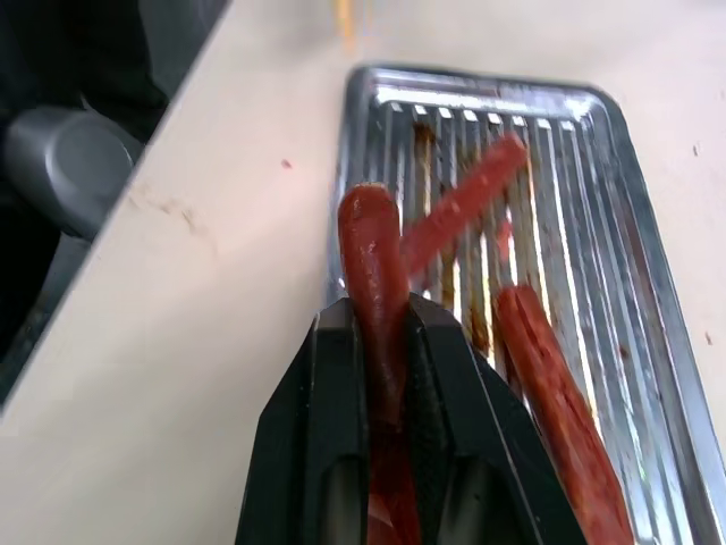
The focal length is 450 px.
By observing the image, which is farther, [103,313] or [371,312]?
[103,313]

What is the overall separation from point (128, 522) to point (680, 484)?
186 mm

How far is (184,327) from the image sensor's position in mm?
172

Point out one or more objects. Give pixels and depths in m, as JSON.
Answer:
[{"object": "sausage", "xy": [372, 254], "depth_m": 0.084}]

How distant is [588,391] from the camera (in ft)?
0.548

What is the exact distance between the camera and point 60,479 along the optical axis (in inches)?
5.64

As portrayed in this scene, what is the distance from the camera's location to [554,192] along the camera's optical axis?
0.207 metres

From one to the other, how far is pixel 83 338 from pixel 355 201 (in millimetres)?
134

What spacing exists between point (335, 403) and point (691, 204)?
0.231 metres

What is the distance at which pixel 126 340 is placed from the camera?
0.167 m

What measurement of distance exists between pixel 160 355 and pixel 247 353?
3.2cm

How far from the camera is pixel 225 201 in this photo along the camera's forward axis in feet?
0.656

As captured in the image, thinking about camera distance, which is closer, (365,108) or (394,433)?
(394,433)

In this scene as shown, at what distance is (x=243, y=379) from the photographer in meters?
0.165

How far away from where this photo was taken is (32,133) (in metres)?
0.315

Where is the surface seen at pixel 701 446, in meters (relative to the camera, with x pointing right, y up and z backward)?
(0.125, -0.063, -0.158)

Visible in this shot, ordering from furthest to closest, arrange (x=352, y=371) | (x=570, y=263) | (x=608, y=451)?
(x=570, y=263), (x=608, y=451), (x=352, y=371)

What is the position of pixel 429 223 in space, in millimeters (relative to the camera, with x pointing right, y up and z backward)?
(31, 20, -184)
